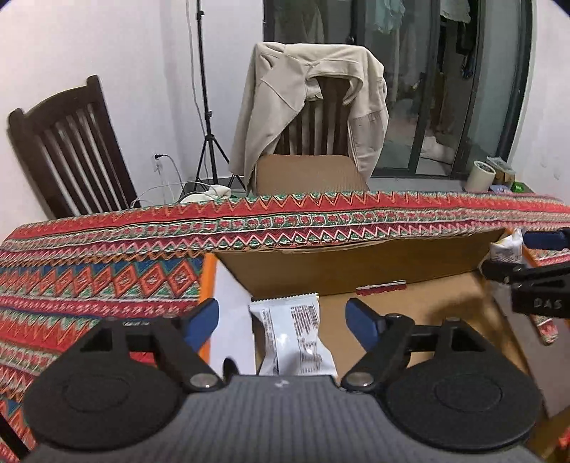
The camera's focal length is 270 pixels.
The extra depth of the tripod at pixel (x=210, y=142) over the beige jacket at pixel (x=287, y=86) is 0.56 metres.
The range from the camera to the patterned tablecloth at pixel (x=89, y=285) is 0.26 metres.
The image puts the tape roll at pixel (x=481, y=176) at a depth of 1.62 metres.
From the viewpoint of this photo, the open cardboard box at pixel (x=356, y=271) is 0.24 metres away.
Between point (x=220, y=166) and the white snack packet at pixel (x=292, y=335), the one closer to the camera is the white snack packet at pixel (x=292, y=335).
